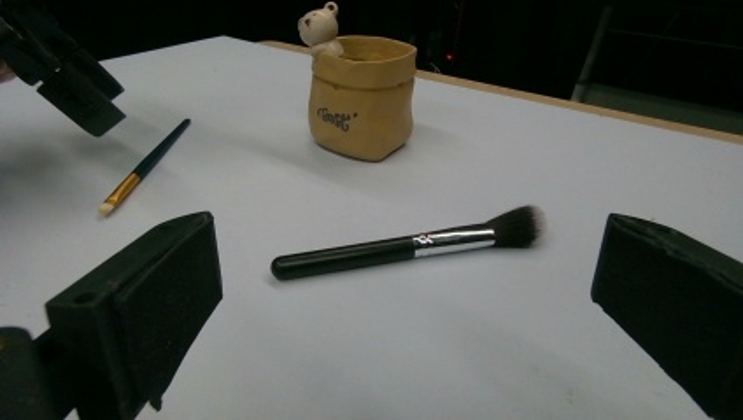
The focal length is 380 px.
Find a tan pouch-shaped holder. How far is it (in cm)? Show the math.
Position in the image: (363, 97)
Edge pixels: (311, 95), (410, 101)
Size in the image = √((410 − 311)² + (101 − 95)²) = 99 px
Physical size ≈ 7.6 cm
Depth = focal length × physical size ÷ size in the image = 380 × 7.6 ÷ 99 = 29.2 cm
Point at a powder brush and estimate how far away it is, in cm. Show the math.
Position in the image: (412, 242)
Edge pixels: (272, 261), (536, 225)
Size in the image = √((536 − 272)² + (261 − 225)²) = 266 px
Physical size ≈ 14.1 cm
Depth = focal length × physical size ÷ size in the image = 380 × 14.1 ÷ 266 = 20.1 cm
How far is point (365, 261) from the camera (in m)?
0.197
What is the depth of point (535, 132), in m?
0.346
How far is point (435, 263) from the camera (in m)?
0.205
